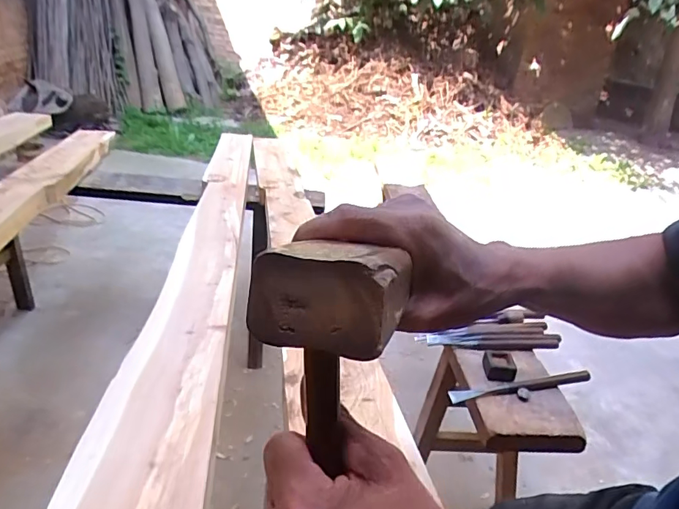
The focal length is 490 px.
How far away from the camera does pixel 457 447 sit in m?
0.997

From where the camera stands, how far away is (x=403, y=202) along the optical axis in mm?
305

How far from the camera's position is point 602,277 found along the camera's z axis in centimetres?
37.7

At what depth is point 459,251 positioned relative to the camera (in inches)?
11.94

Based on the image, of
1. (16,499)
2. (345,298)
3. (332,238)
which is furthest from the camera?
(16,499)

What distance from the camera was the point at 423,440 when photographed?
0.986 m

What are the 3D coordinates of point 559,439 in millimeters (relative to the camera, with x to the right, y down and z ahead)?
(317, 266, 688)

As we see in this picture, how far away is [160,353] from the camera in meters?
0.615

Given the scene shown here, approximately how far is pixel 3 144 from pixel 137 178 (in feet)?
1.471

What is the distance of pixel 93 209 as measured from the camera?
95.03 inches

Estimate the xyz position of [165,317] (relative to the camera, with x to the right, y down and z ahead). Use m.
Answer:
(-0.237, 0.087, 0.674)

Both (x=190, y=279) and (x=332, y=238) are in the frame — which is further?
(x=190, y=279)

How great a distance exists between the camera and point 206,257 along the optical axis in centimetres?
85.1

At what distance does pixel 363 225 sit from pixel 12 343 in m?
1.737

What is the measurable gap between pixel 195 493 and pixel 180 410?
104 mm

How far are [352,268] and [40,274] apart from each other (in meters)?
2.058

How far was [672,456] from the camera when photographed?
4.353 ft

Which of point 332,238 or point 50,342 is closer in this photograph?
point 332,238

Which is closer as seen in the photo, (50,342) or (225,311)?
(225,311)

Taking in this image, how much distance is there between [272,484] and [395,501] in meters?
0.060

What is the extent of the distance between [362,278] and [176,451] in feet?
1.202

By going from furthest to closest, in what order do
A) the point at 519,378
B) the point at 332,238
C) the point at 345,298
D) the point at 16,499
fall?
the point at 16,499 → the point at 519,378 → the point at 332,238 → the point at 345,298

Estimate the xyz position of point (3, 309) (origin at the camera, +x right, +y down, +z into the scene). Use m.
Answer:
(-1.141, 0.189, 1.698)
